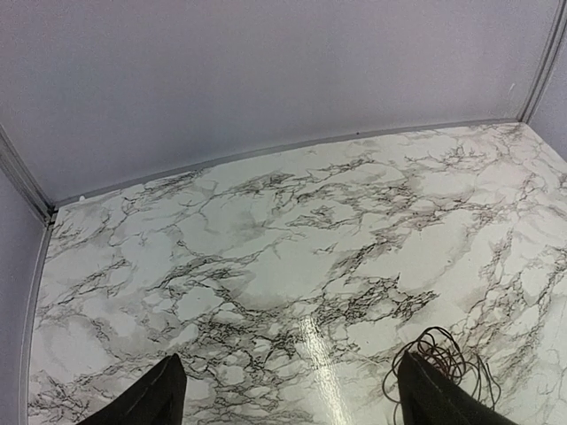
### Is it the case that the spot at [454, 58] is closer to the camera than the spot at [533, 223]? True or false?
False.

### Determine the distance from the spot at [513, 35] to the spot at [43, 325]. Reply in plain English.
Best guess: 101cm.

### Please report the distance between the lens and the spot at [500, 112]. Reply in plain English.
Close to 61cm.

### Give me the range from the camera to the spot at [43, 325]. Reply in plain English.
About 30cm from the camera.

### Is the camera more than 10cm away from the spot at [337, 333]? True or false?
True.

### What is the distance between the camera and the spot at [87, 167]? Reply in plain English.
It's roughly 45cm from the lens.

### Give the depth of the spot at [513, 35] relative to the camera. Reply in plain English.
It's roughly 44cm from the lens.

